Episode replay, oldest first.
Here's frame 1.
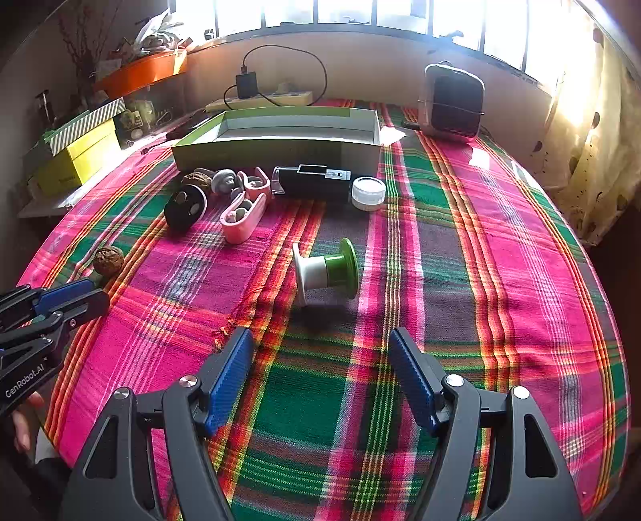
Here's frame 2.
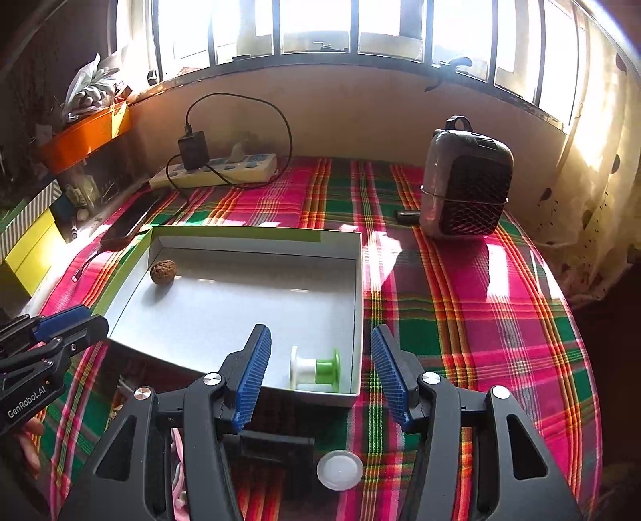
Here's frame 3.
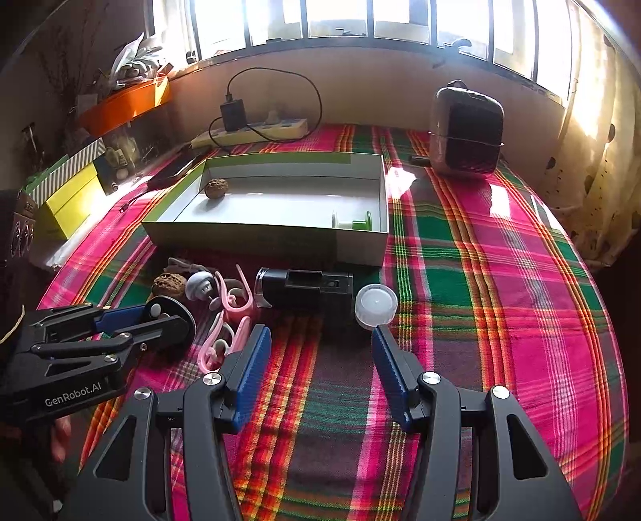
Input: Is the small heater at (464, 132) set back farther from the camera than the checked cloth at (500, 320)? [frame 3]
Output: Yes
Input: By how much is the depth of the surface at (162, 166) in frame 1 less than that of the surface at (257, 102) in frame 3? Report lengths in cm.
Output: 20.0 centimetres
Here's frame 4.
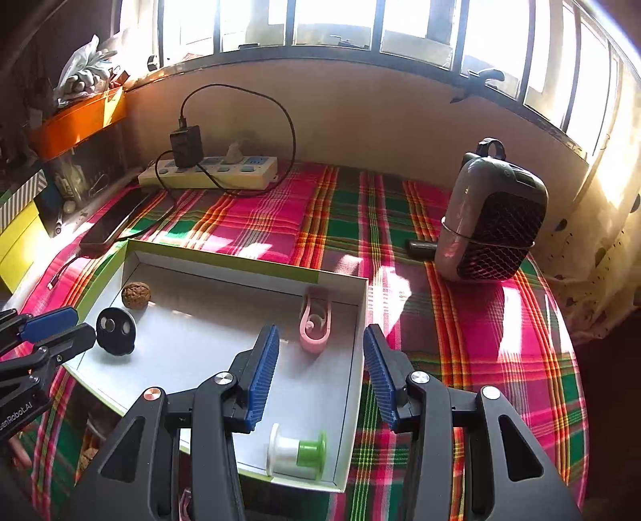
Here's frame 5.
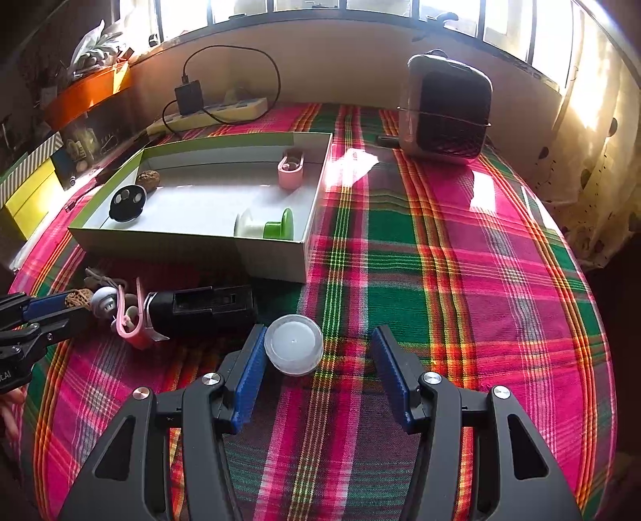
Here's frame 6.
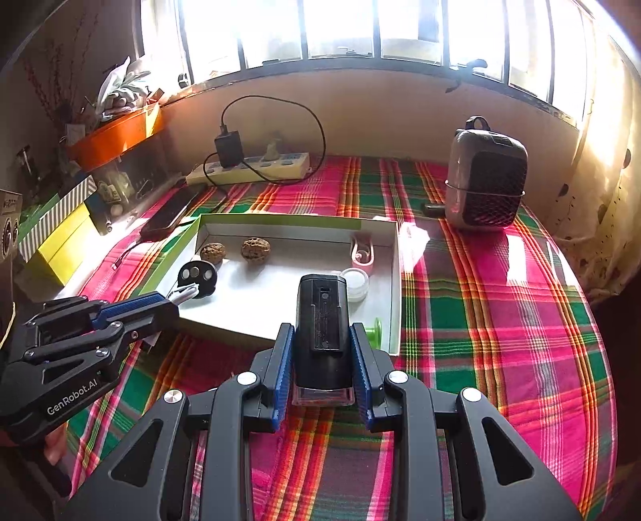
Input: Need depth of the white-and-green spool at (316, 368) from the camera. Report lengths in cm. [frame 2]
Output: About 14.6 centimetres
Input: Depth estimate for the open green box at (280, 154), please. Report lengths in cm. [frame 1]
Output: About 22.7 centimetres
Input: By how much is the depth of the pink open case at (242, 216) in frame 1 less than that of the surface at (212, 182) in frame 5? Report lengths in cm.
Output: 4.6 centimetres
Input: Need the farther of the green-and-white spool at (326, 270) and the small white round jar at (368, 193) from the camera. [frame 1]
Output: The small white round jar
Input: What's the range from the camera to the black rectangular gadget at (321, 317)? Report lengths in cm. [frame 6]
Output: About 11.3 centimetres
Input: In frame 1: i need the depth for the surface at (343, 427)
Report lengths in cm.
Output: About 9.4 centimetres
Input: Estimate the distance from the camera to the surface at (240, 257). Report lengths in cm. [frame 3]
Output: About 20.9 centimetres
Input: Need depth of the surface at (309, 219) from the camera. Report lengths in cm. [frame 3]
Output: About 24.1 centimetres
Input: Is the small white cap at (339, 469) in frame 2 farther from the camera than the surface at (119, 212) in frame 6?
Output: No
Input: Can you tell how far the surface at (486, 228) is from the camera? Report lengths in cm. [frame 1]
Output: About 18.4 centimetres
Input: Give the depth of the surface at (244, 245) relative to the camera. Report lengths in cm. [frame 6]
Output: About 24.8 centimetres
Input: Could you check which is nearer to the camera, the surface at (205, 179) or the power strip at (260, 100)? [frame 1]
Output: The surface at (205, 179)
